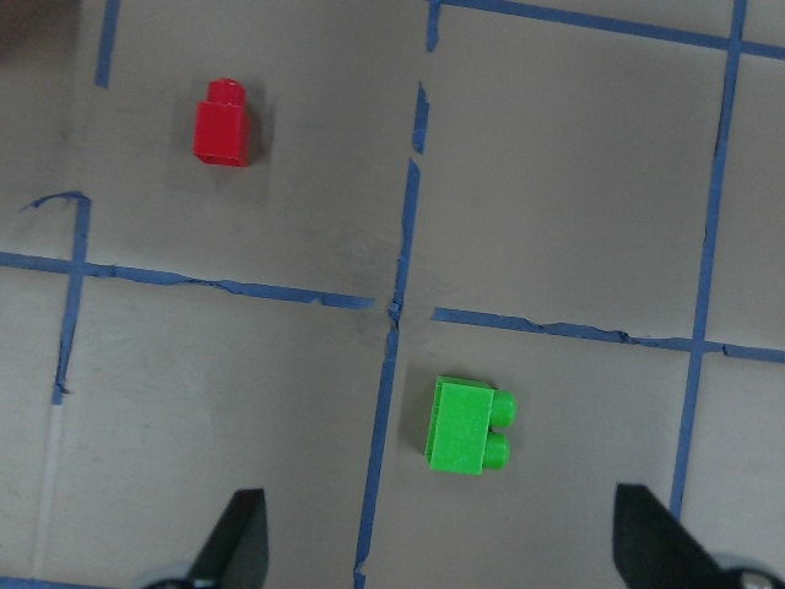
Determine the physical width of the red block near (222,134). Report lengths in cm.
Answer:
3.5 centimeters
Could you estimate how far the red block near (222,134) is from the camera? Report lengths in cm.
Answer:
39.5 centimeters
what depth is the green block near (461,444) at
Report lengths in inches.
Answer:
15.9 inches
